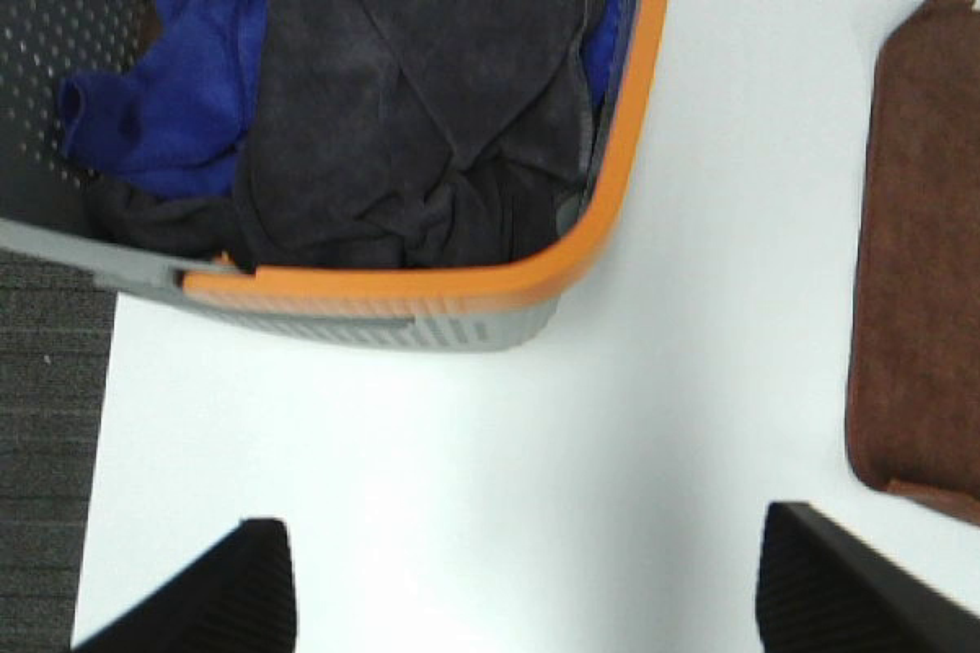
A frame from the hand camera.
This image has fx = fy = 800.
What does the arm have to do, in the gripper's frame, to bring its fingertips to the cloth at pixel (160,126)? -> left: 17.3 centimetres / up: 3.6 centimetres / forward: 31.8 centimetres
